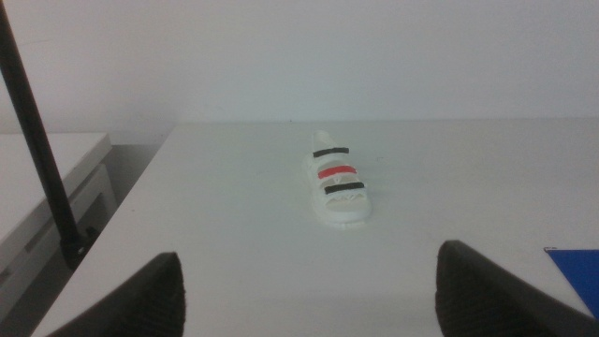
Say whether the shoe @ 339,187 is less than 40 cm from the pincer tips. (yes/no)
yes
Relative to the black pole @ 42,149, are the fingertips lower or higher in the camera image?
The fingertips are lower in the camera image.
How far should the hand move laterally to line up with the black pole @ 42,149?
It comes to 267 mm left.
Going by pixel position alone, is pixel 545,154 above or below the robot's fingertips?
Pixel 545,154 appears above the robot's fingertips in the frame.
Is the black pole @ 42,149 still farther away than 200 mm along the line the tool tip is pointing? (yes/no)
yes
